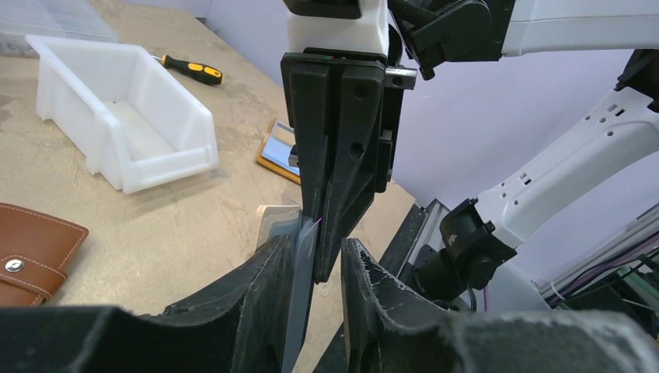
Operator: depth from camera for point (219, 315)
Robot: Somewhere near 64 mm.
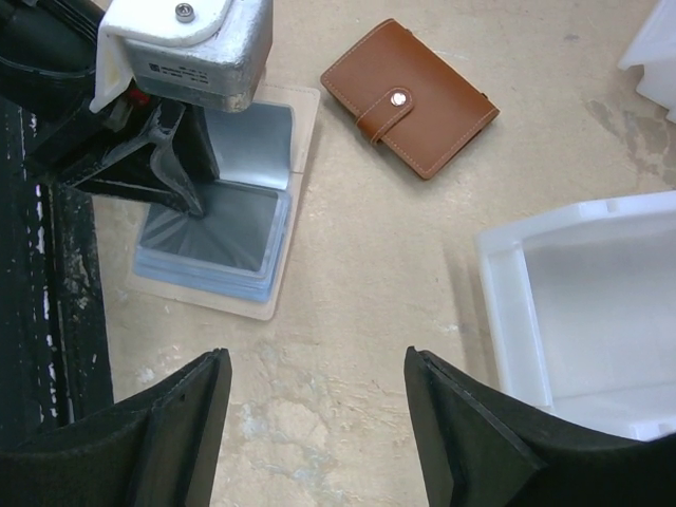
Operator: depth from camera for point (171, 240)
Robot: Somewhere near 312 mm.
